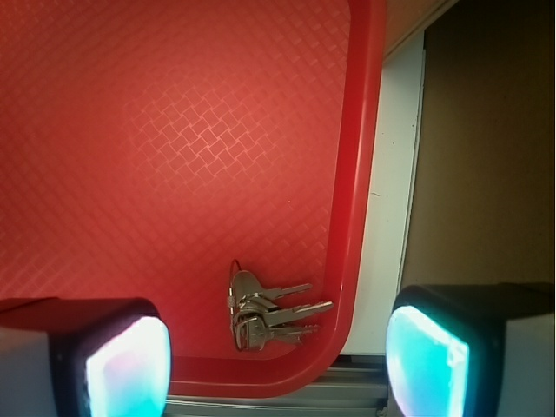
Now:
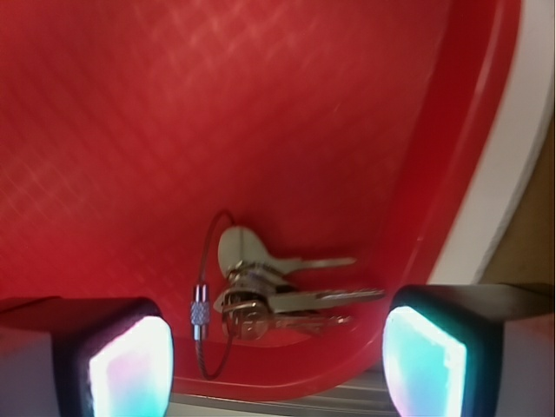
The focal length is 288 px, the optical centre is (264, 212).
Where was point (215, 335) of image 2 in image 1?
[231, 353]
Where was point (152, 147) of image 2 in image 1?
[191, 230]
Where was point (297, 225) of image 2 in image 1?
[276, 268]
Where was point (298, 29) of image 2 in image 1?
[263, 166]
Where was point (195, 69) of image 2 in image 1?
[214, 189]
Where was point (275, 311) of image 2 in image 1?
[269, 325]
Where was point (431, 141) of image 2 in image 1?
[340, 212]
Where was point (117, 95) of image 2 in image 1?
[173, 205]
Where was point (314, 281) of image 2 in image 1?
[291, 304]
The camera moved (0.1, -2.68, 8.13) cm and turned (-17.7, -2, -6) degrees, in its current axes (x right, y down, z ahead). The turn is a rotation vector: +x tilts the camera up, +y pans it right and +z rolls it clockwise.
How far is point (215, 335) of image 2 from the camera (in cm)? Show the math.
In image 1: (231, 353)
Lens distortion: small
Without the rotation = (231, 353) rotated by (17.7, 2, 6) degrees = (235, 251)
Shift in y = 251 - 335 = -84 px
Pixels from centre = 251 - 212 = 39 px
Depth = (focal length * move down - pixels from centre * move ahead) / shift = (288 * (-2.68) - 39 * 8.13) / (-84) = (-771.84 - 317.07) / (-84) = -1088.91 / (-84) = 13.0 cm
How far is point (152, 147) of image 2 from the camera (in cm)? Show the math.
In image 1: (191, 230)
Lens distortion: small
Without the rotation = (191, 230) rotated by (17.7, 2, 6) degrees = (203, 132)
Shift in x = 203 - 152 = 51 px
Pixels from centre = 203 - 264 = -61 px
Depth = (focal length * move right - pixels from centre * move ahead) / shift = (288 * 0.1 - (-61) * 8.13) / 51 = (28.8 - (-495.93)) / 51 = 524.73 / 51 = 10.3 cm
